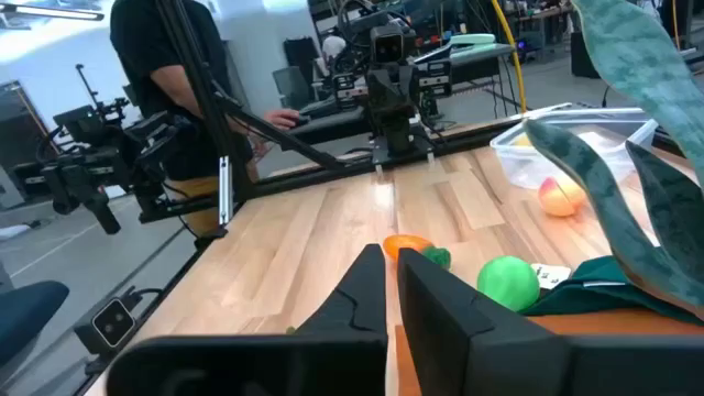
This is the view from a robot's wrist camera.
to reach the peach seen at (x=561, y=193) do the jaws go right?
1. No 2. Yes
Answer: 2
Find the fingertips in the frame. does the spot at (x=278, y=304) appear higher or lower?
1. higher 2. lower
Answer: 2
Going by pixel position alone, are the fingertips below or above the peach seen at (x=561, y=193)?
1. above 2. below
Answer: 2
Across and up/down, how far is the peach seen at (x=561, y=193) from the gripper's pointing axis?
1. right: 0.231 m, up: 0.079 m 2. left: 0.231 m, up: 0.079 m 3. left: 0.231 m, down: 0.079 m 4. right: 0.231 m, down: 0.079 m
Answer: 4
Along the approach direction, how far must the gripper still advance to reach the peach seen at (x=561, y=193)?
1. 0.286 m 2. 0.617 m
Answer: 1
